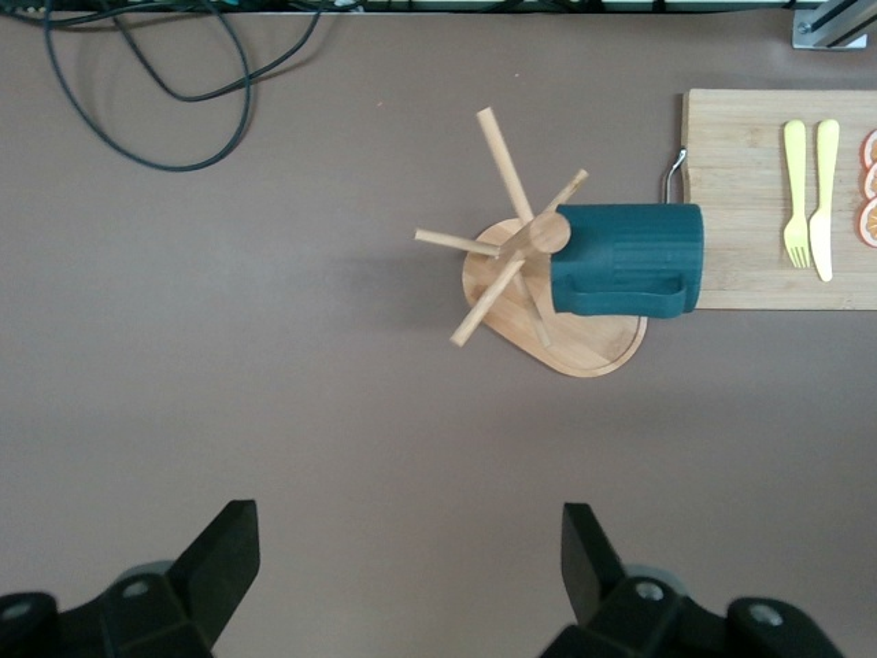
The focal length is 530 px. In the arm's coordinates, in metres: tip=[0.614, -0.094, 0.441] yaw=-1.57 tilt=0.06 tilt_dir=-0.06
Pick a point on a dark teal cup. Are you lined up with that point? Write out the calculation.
Dark teal cup: pixel (632, 259)
Going straight down, the gripper lands at: (433, 379)
Error right in the picture ≈ 0.136 m
Error up in the picture ≈ 0.103 m
Picture right, in the arm's axes = (cos(yaw), sin(yaw)) = (cos(-1.57), sin(-1.57)) = (0.001, -1.000)
Picture up, in the arm's axes = (-sin(yaw), cos(yaw)) = (1.000, 0.001)
Move = error right × picture right + error up × picture up = 0.136 × (0.001, -1.000) + 0.103 × (1.000, 0.001) = (0.103, -0.136) m
Goal = tip + move = (0.614, -0.094) + (0.103, -0.136) = (0.717, -0.230) m
Length of the move = √(0.103² + (-0.136)²) = 0.171 m
Lined up (within 0.02 m)? 0.171 ≥ 0.02, so no
